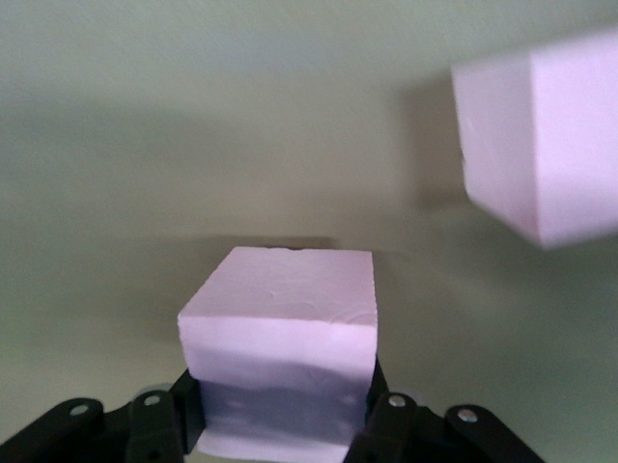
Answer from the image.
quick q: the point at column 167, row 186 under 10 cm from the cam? no
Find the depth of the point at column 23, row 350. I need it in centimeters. around 21.8 cm
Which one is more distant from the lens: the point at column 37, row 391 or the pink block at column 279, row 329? the point at column 37, row 391
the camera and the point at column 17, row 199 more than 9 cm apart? yes
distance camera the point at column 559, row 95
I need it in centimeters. around 11.0 cm
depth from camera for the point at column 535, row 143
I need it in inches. around 4.6 in
